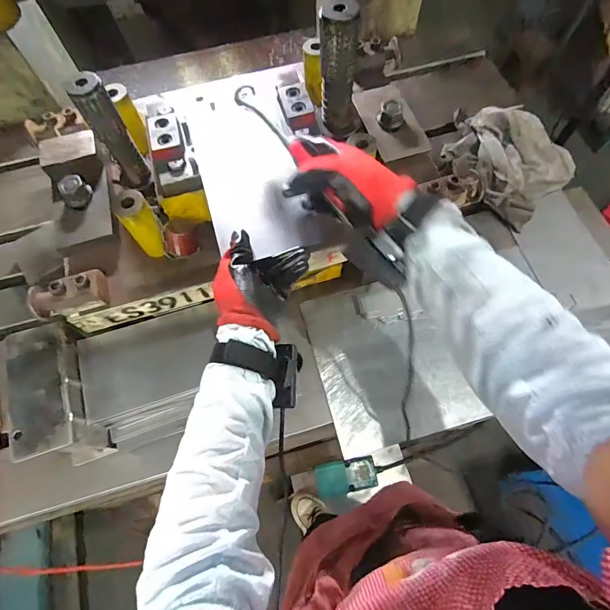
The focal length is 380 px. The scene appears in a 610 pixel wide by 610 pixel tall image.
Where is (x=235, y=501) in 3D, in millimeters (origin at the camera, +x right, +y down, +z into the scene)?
(-57, 161, 307)

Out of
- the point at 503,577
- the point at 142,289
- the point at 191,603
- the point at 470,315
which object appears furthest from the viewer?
the point at 142,289

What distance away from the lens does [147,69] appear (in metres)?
1.234

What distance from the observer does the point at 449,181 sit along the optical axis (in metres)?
0.531

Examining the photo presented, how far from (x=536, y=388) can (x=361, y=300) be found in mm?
373

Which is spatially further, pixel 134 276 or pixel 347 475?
pixel 347 475

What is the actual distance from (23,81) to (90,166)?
39.7cm

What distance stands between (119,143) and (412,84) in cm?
64.8

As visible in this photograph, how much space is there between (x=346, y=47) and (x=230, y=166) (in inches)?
7.92

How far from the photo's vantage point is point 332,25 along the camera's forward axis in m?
0.443

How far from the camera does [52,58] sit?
0.924 m

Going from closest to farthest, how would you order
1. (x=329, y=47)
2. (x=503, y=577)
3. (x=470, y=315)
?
1. (x=503, y=577)
2. (x=470, y=315)
3. (x=329, y=47)

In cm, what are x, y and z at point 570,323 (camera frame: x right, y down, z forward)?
(21.1, 1.6, 29.8)

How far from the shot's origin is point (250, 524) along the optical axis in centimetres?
31.4

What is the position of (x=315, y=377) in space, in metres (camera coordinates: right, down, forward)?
(0.017, 0.116, 0.600)

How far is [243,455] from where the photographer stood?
0.328m

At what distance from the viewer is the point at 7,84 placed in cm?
79.3

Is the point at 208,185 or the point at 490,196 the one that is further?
the point at 490,196

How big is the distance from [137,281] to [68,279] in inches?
3.13

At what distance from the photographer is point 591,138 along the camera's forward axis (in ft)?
7.305

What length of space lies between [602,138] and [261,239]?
2.550m

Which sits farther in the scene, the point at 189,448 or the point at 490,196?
the point at 490,196

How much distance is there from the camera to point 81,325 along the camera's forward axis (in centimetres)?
53.4
